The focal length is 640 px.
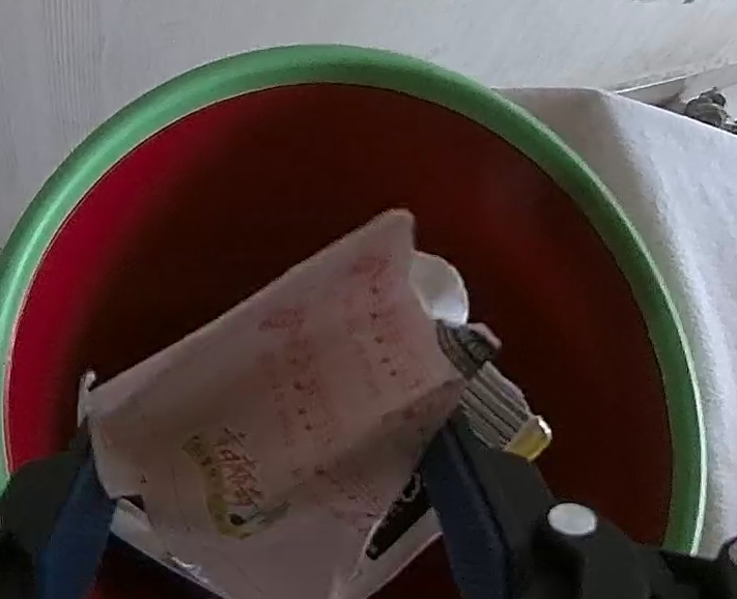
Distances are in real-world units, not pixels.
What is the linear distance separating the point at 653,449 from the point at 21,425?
0.697ft

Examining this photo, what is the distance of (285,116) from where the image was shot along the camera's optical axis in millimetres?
221

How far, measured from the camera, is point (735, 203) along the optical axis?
32.7 cm

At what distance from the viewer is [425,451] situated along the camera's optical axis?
0.105m

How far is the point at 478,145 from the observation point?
0.791 feet

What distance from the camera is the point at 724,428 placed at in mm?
249

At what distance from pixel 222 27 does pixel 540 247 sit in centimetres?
30.4

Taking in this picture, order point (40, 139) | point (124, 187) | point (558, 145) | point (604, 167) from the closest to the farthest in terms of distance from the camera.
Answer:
point (124, 187) → point (558, 145) → point (604, 167) → point (40, 139)

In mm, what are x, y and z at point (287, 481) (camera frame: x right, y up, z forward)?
(-12, -29, 99)

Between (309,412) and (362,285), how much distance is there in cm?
2.2

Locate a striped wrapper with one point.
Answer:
(482, 392)

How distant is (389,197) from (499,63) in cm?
51.5

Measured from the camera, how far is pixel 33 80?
0.374 metres

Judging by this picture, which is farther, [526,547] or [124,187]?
[124,187]

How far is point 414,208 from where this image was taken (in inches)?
10.53

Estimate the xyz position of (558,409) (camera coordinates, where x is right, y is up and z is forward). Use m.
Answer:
(0.081, -0.047, 0.261)

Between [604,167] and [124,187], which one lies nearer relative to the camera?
[124,187]

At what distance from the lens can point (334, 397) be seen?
100mm
